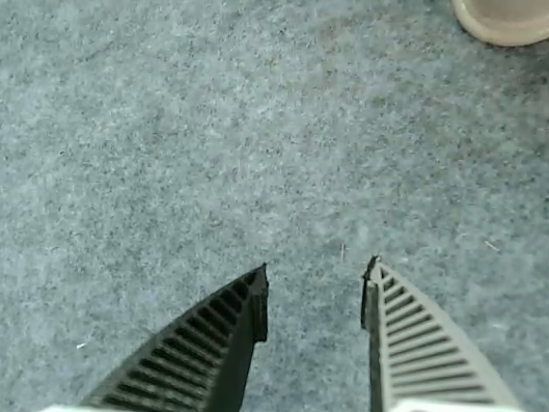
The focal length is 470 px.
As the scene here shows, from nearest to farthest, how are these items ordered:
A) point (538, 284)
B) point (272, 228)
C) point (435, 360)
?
point (435, 360) < point (538, 284) < point (272, 228)

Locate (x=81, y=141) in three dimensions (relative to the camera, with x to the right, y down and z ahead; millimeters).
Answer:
(-78, -26, 191)

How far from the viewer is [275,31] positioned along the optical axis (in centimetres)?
16.7

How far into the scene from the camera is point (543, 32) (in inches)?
5.18

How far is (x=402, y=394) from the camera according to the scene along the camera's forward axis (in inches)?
3.20

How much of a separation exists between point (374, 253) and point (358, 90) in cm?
5.3

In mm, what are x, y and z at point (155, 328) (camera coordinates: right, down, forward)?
(-41, 42, 161)

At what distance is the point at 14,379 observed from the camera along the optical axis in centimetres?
18.0

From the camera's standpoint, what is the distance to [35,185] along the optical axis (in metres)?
0.20

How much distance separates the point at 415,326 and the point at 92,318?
12.2 centimetres

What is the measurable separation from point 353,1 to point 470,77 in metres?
0.05

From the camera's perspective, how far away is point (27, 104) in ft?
0.68

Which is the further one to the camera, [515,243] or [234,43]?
[234,43]

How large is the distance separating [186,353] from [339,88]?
3.83 inches

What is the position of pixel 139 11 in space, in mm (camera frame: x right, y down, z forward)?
(-55, -79, 193)

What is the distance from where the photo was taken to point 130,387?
0.283 feet

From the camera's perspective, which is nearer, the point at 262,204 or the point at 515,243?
the point at 515,243

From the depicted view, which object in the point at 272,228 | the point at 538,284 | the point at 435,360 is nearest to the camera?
the point at 435,360

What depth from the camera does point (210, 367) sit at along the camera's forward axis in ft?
0.31

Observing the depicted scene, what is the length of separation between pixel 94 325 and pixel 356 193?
105 millimetres

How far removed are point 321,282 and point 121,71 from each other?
0.12 m

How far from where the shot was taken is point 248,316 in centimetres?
11.7
